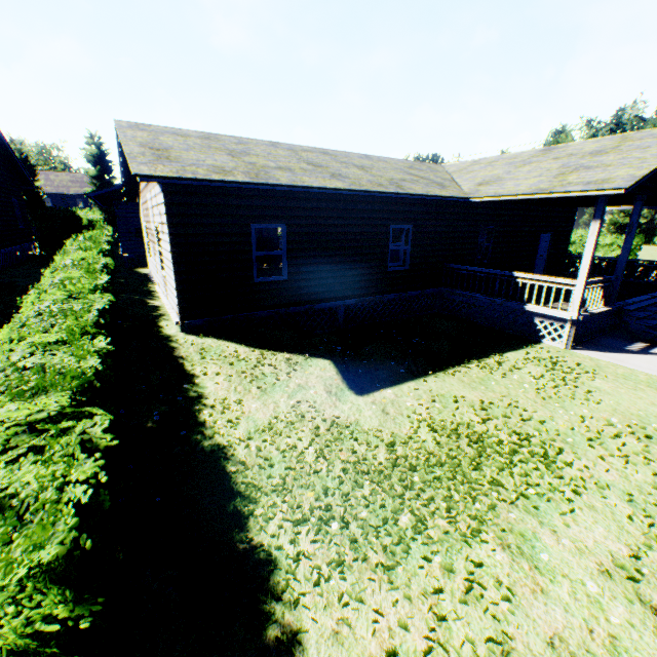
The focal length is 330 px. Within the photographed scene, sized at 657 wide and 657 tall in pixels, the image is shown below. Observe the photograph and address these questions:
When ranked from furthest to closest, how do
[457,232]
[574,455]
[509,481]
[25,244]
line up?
[25,244] → [457,232] → [574,455] → [509,481]

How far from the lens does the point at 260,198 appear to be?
29.3 feet

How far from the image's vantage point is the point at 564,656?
9.50 feet

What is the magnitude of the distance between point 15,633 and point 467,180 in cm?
1588

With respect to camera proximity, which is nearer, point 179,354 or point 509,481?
point 509,481

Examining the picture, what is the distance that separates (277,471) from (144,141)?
366 inches

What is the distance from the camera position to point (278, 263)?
20297 mm

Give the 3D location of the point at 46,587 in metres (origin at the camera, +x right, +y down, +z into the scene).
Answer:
(-1.73, 1.59, 2.01)

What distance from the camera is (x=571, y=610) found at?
10.6 ft

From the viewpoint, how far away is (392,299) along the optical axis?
495 inches

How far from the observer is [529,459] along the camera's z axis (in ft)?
17.1

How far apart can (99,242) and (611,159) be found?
1757 centimetres

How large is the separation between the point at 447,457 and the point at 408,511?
1.36 m

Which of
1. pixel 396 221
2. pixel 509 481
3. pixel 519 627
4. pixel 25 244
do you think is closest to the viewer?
pixel 519 627

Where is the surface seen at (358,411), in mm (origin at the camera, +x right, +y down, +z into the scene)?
(601, 1640, 6520)

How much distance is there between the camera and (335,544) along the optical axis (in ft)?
12.7

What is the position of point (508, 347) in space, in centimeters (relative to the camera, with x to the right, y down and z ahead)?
(553, 58, 1008)

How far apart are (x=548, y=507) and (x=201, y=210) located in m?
9.02

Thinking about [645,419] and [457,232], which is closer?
[645,419]

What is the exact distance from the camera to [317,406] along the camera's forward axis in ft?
21.6

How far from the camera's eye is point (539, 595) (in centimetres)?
337

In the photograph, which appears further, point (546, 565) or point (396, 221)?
point (396, 221)

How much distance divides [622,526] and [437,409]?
10.1 ft
